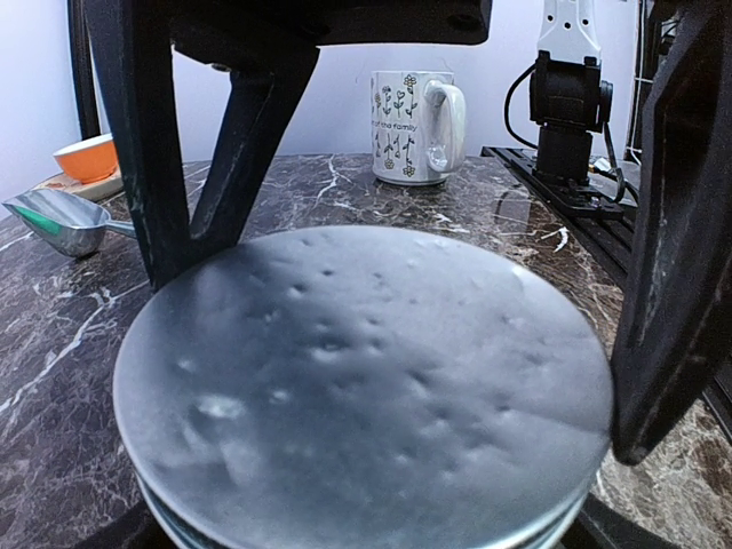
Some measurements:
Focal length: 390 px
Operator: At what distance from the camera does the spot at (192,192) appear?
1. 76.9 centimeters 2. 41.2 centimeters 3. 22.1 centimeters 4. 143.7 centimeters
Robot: 2
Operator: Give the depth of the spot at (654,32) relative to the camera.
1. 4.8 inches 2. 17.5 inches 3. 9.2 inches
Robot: 2
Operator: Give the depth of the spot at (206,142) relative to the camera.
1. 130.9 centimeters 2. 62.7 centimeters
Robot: 2
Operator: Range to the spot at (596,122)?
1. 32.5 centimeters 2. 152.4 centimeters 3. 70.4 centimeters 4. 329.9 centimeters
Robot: 1
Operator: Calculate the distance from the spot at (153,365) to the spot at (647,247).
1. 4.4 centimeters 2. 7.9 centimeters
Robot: 2
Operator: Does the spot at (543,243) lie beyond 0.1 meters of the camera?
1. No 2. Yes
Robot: 2
